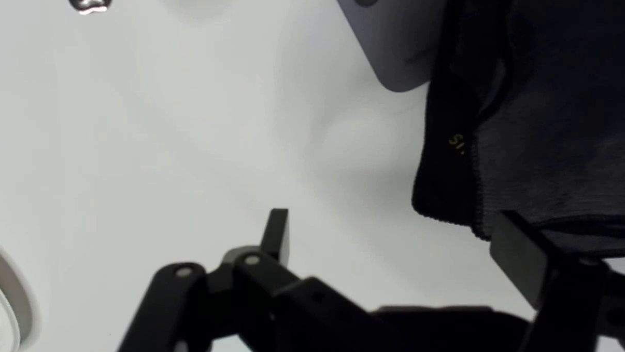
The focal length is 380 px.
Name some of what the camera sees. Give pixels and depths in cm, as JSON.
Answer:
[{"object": "cloth", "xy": [562, 162], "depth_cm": 19.2}]

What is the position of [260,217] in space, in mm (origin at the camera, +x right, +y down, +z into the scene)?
(-35, 28, 255)

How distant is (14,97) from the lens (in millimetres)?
252

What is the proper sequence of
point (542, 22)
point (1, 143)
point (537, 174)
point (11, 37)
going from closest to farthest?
point (542, 22)
point (537, 174)
point (11, 37)
point (1, 143)

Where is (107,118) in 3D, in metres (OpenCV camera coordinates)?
(-0.130, -0.037, 0.244)

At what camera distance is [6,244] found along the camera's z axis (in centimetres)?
33.1

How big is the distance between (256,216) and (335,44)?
0.122 metres

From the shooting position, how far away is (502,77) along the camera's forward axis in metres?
0.180

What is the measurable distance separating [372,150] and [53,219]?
25.8 centimetres

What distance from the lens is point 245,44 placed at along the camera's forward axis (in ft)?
0.663

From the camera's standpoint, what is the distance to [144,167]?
25.7 centimetres

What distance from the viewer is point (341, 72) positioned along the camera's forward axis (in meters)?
0.198

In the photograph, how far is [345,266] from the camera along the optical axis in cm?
26.0

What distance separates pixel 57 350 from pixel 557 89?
0.496 metres

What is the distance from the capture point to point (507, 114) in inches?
7.36

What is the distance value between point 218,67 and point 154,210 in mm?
121

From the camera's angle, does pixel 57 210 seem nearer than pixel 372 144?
No

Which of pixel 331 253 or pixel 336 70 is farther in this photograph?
pixel 331 253
